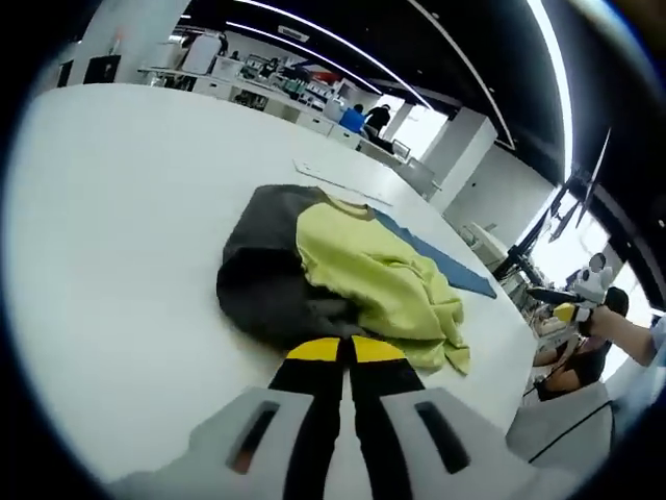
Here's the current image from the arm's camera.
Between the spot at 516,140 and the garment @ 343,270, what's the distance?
About 5077 mm
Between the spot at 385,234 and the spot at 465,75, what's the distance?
About 3932 mm
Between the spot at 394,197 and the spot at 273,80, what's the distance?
About 5813 mm
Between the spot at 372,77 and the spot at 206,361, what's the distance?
About 7079 mm
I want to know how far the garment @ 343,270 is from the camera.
About 220 mm
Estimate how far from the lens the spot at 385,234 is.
About 401 mm
